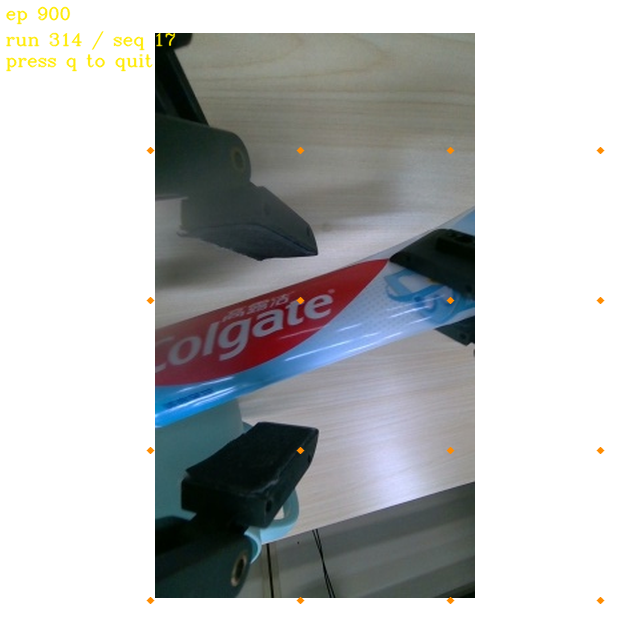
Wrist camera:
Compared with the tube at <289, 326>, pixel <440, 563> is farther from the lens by 121.3 cm.
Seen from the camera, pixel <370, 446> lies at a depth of 33.6 cm.
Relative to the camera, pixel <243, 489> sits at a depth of 6.9 cm.
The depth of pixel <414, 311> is 10.2 cm.
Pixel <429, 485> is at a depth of 44.9 cm.
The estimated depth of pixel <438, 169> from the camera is 17.0 cm.
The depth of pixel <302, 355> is 10.0 cm.
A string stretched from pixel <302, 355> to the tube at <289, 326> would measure 1.1 cm.
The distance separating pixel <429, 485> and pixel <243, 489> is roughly 48.2 cm.
